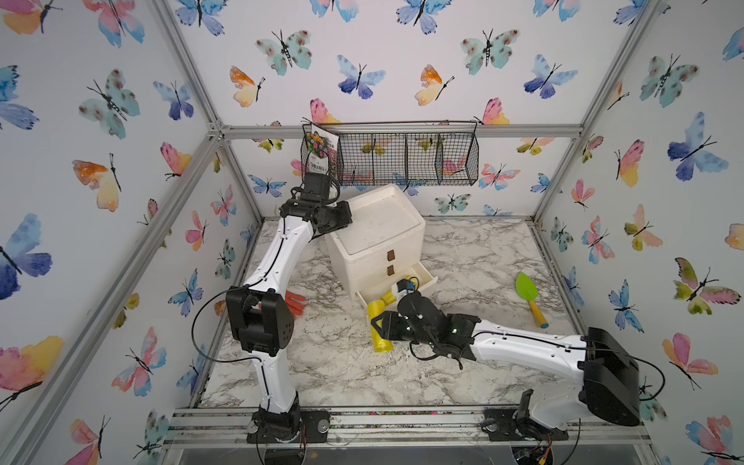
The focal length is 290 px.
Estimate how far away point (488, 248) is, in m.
1.134
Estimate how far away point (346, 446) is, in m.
0.729
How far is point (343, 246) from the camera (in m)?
0.813
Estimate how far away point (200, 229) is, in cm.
91.4
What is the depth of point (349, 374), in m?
0.835
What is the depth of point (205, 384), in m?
0.840
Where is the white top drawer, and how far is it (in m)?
(390, 254), 0.854 m
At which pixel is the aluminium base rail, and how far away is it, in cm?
(181, 428), 76.1 cm
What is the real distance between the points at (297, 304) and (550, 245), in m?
1.015
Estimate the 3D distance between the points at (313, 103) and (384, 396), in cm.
89.2
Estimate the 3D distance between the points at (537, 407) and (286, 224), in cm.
65.0
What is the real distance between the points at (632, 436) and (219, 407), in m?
1.079
